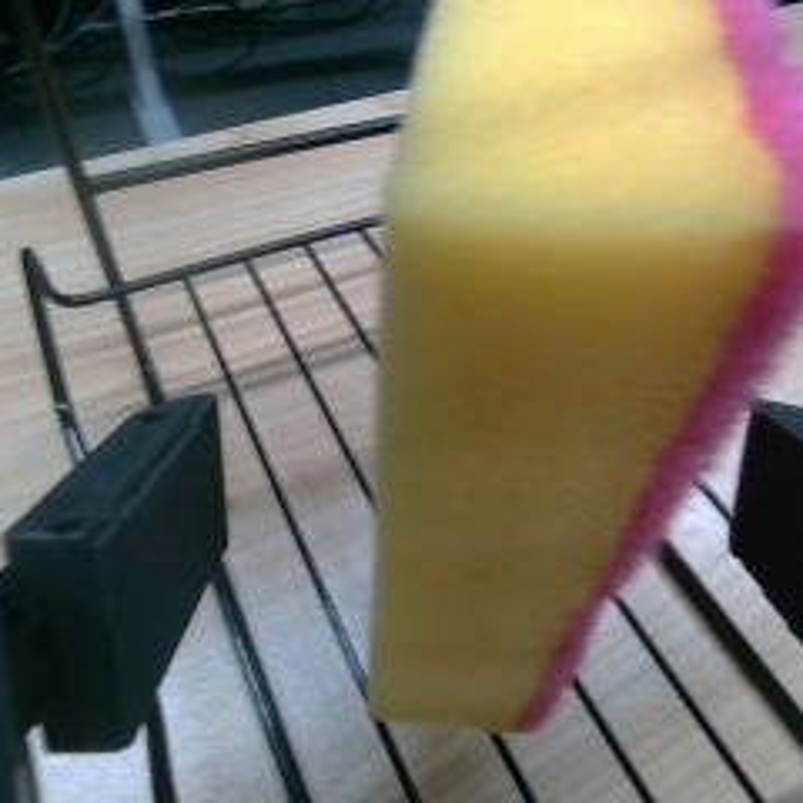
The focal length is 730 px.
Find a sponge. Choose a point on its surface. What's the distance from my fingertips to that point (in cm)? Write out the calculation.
Where the fingertips would meet: at (470, 450), depth ≈ 11.4 cm
Sponge: at (617, 209), depth ≈ 4.6 cm
Forward = object depth - fingertip depth = 4.6 - 11.4 = -6.8 cm
Right of the fingertips ≈ 0.4 cm
Down from the fingertips ≈ -2.0 cm
Distance = √(forward² + right² + down²) = √((-6.8)² + 0.4² + (-2.0)²) = 7.1 cm
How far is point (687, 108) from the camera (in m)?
0.050
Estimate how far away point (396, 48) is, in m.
1.729
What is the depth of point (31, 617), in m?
0.067
